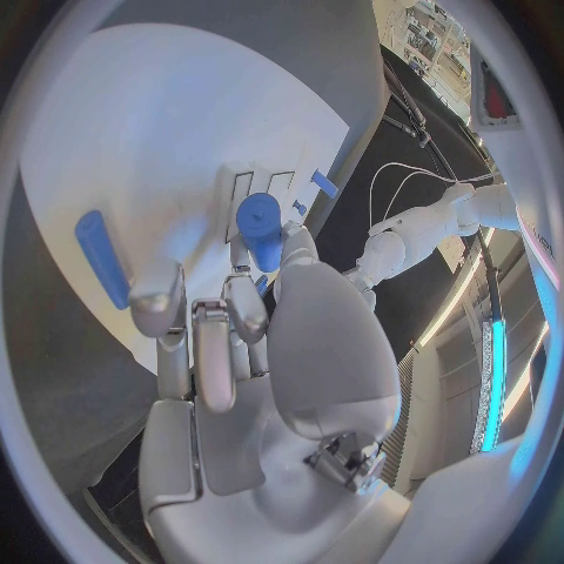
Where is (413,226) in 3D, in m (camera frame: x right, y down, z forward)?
(0.309, -0.101, 0.270)

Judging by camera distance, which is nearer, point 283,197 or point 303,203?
point 283,197

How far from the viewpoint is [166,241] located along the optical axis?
0.092m

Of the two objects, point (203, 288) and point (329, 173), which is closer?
point (203, 288)

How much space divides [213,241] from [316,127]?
156 millimetres

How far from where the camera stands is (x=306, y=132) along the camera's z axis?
140mm

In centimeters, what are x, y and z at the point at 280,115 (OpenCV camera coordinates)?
(0.3, -10.7, 10.1)

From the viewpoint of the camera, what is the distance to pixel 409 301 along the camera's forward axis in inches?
32.89

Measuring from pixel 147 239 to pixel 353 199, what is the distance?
30.69 inches

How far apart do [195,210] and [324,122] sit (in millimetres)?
175

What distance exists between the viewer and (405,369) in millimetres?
1384

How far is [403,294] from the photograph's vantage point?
0.845 metres

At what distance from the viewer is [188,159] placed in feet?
0.235

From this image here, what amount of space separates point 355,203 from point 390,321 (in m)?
0.699

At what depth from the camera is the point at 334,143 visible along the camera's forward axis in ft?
0.709

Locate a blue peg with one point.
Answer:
[262, 230]

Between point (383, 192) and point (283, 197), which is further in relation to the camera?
point (383, 192)

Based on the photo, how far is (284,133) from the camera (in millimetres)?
119
